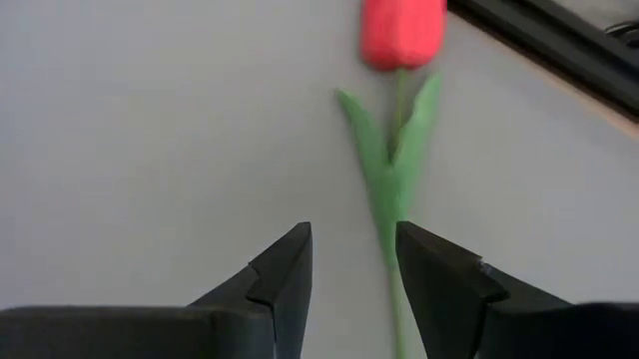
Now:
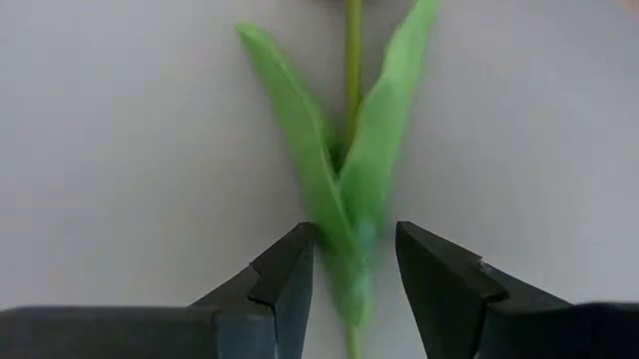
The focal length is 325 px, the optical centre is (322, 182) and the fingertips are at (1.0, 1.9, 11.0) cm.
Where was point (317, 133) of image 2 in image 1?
[378, 145]
